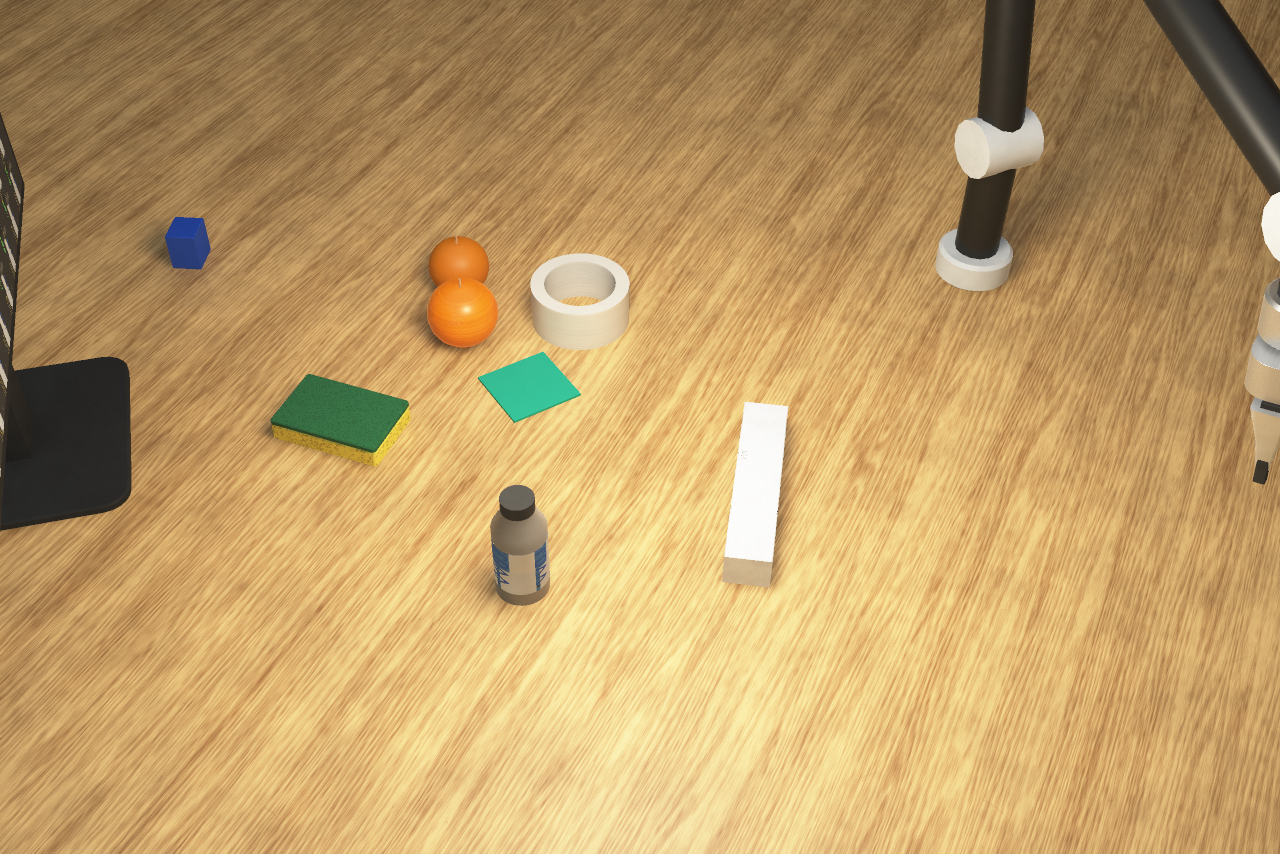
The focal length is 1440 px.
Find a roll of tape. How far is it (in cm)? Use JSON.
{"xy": [578, 283], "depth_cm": 157.4}
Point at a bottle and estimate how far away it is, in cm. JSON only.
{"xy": [520, 548], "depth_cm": 121.9}
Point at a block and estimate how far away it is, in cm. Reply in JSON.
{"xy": [188, 243], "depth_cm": 158.8}
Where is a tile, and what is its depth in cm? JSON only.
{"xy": [529, 386], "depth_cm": 147.5}
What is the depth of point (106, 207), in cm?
169.6
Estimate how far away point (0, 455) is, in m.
1.22
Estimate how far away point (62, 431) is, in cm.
140.9
